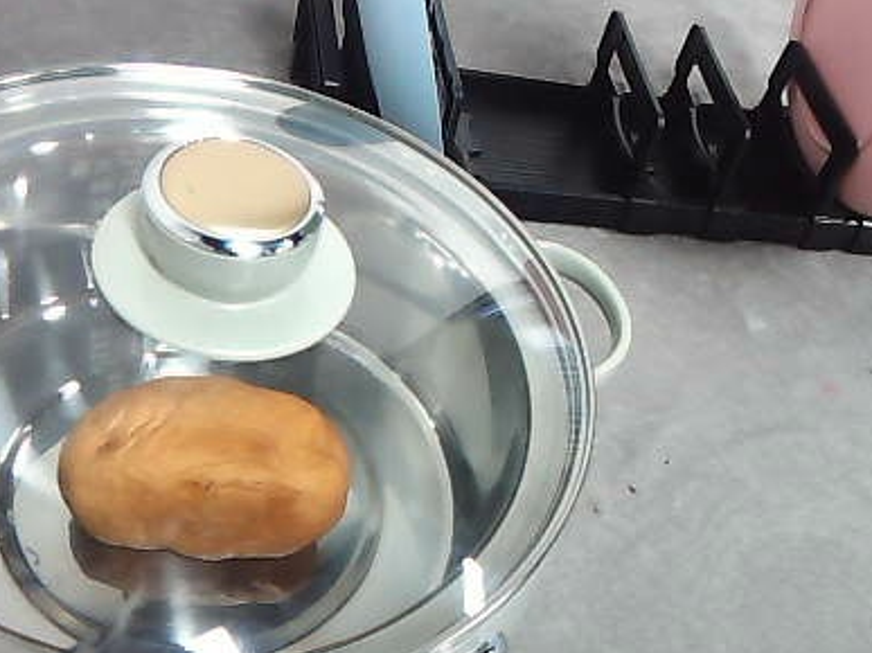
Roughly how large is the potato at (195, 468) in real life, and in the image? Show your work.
Actual size ≈ 9.3 cm
Edges: (59, 468), (350, 468)
Apparent size = 350 - 59 = 291 px
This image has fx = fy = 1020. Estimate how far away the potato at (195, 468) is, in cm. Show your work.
Depth = focal length · actual size / apparent size = 1020 · 9.3 / 291 = 32.6 cm
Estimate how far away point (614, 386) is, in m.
0.543
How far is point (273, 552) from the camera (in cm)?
35.1
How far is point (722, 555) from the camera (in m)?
0.493
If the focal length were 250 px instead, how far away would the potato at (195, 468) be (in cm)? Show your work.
Depth = focal length · actual size / apparent size = 250 · 9.3 / 291 = 8.0 cm
